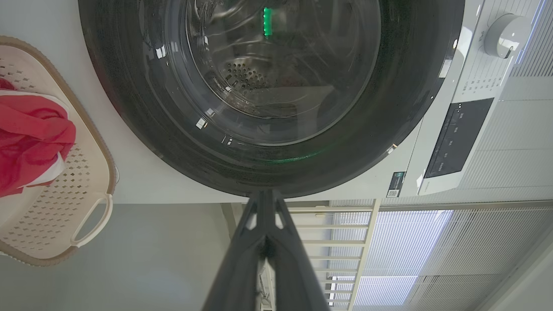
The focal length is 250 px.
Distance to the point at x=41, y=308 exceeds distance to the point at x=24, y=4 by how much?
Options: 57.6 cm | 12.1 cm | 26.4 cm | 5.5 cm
12.1 cm

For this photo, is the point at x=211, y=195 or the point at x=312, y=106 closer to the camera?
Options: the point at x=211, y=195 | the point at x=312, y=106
the point at x=312, y=106

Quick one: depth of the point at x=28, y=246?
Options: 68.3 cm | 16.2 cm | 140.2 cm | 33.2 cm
33.2 cm

